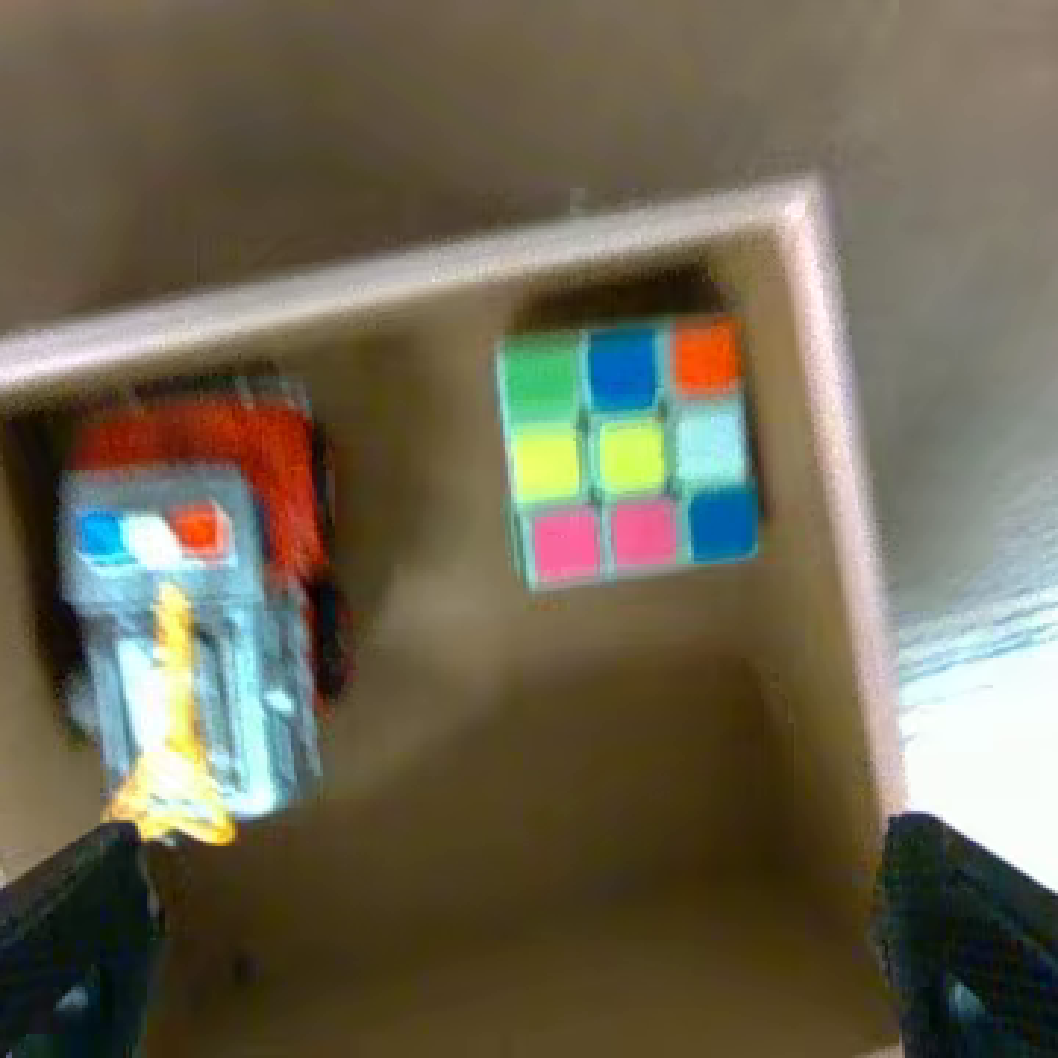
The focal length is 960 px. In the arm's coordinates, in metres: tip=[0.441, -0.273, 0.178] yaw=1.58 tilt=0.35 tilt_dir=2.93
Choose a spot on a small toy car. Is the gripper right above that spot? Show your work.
Small toy car: at (192, 489)
Where the gripper would land: (474, 574)
Error right in the picture: about -0.063 m
Error up in the picture: about 0.030 m
Picture right, in the arm's axes = (cos(yaw), sin(yaw)) = (cos(1.58), sin(1.58)) = (-0.009, 1.000)
Picture up, in the arm's axes = (-sin(yaw), cos(yaw)) = (-1.000, -0.009)
Move = error right * picture right + error up * picture up = -0.063 * (-0.009, 1.000) + 0.030 * (-1.000, -0.009) = (-0.029, -0.063) m
Target = tip + move = (0.441, -0.273) + (-0.029, -0.063) = (0.412, -0.336) m
Length of the move = sqrt((-0.029)^2 + (-0.063)^2) = 0.069 m
Lined up (within 0.02 m)? 0.069 >= 0.02, so no
